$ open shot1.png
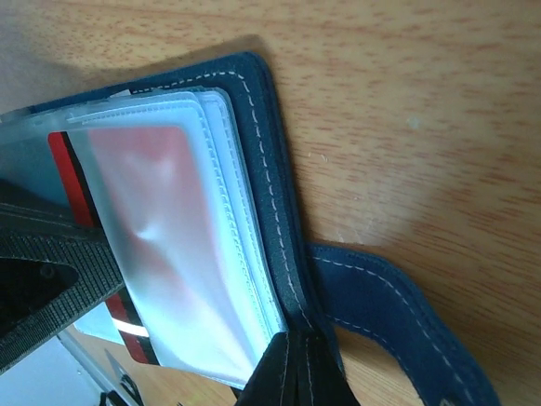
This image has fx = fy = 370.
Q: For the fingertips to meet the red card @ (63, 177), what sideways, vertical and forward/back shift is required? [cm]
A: left: 7.3 centimetres; up: 3.5 centimetres; forward: 3.5 centimetres
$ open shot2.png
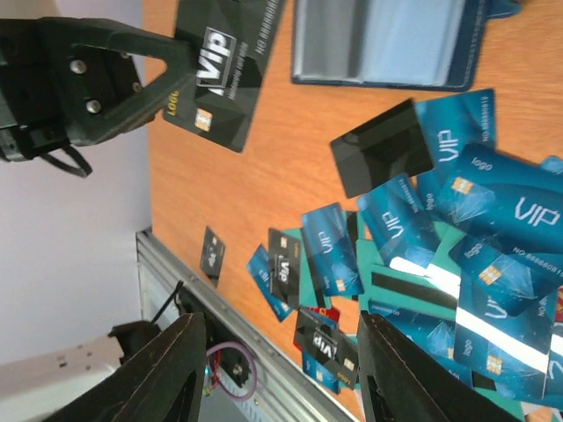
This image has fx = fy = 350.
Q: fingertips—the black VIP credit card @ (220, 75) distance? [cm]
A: around 13.6 centimetres
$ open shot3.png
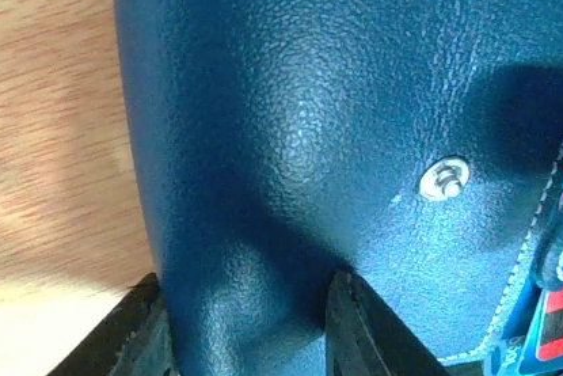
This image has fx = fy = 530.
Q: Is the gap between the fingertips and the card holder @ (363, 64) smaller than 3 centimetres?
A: no
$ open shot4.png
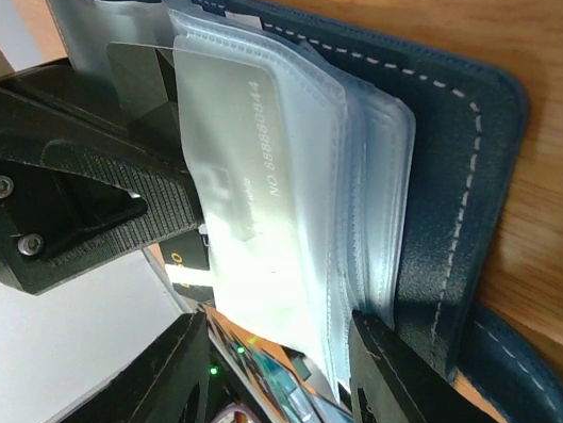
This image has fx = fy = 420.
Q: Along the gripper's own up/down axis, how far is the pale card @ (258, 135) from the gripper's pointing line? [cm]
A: up: 4.5 centimetres
